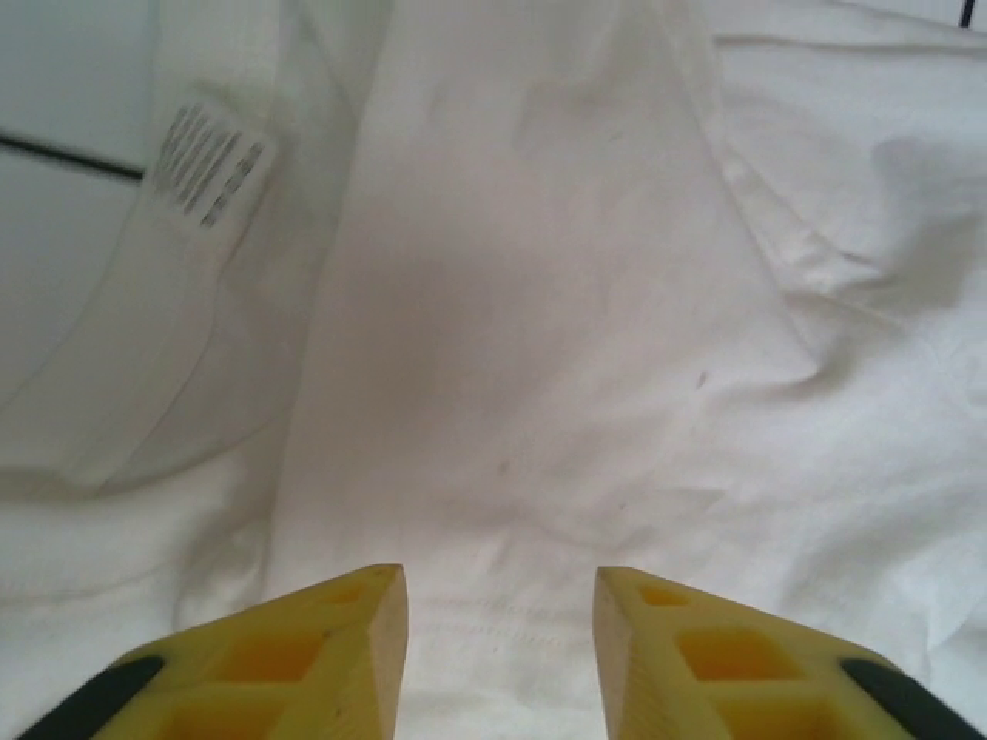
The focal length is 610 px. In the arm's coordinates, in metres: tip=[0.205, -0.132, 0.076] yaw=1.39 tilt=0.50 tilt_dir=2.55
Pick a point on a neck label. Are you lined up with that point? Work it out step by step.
Neck label: at (208, 162)
Where the gripper would land: (442, 502)
Gap right in the picture ~ -0.058 m
Gap up in the picture ~ 0.087 m
Picture right, in the arm's axes = (cos(yaw), sin(yaw)) = (cos(1.39), sin(1.39)) = (0.180, 0.984)
Picture up, in the arm's axes = (-sin(yaw), cos(yaw)) = (-0.984, 0.180)
Move = gap right * picture right + gap up * picture up = -0.058 * (0.180, 0.984) + 0.087 * (-0.984, 0.180) = (-0.096, -0.041) m
Goal = tip + move = (0.205, -0.132) + (-0.096, -0.041) = (0.109, -0.173) m
Distance to move = sqrt((-0.096)**2 + (-0.041)**2) = 0.104 m
Lined up (within 0.02 m)? 0.104 >= 0.02, so no
